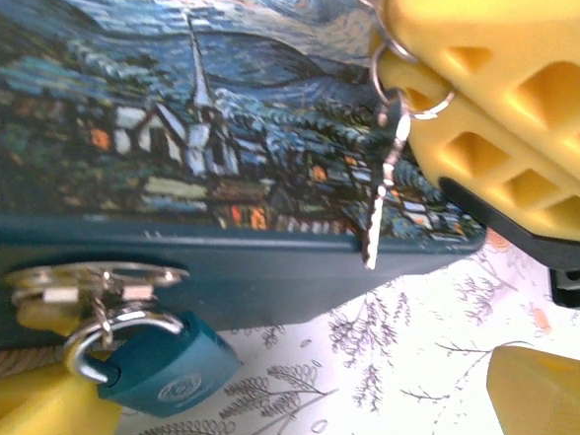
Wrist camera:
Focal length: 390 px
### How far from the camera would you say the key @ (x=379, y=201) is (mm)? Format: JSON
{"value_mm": 69}

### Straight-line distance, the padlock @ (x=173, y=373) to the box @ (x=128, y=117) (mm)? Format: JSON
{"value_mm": 52}

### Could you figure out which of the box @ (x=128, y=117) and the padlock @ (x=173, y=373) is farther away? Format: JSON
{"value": "padlock"}

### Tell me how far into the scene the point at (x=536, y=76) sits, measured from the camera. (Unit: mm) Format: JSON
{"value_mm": 62}

